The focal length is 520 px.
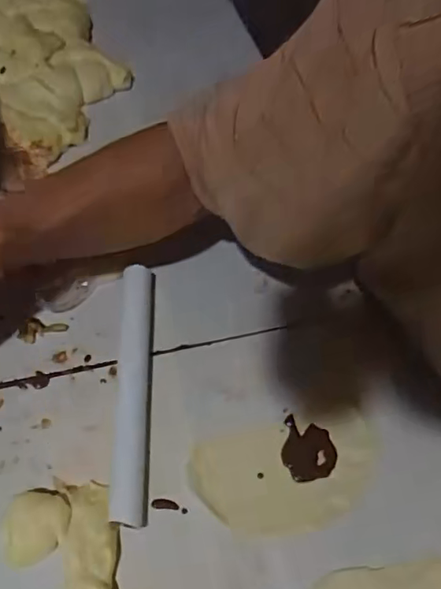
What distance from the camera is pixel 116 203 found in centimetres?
38.6

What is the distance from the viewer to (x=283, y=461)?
0.404 m

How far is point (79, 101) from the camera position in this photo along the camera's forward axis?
0.620 m

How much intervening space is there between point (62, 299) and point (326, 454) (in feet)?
0.846

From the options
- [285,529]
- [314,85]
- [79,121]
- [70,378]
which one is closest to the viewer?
[314,85]

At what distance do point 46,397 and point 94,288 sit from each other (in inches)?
4.24

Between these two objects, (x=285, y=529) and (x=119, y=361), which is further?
(x=119, y=361)

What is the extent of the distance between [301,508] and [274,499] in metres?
0.020

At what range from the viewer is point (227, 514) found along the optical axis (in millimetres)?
376

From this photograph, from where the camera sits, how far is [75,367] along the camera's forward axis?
0.429 m

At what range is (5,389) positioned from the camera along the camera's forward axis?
1.348 feet

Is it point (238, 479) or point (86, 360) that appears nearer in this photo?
point (238, 479)

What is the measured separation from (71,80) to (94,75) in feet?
0.091

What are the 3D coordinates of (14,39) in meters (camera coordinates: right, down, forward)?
(-0.239, -0.282, 0.628)

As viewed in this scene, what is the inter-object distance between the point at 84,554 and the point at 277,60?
324 millimetres

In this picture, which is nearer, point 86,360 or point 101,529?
point 101,529

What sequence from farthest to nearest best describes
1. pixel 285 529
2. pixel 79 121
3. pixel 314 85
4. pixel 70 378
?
pixel 79 121
pixel 70 378
pixel 285 529
pixel 314 85

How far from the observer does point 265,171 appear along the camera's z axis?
13.98 inches

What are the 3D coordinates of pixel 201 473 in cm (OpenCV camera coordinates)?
(-1.4, 14.0, 39.1)

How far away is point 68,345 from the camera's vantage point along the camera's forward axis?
1.432ft

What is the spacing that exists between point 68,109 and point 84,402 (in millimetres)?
350

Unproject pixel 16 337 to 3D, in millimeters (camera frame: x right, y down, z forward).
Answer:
(-178, 38, 435)

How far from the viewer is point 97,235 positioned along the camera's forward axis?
15.64 inches
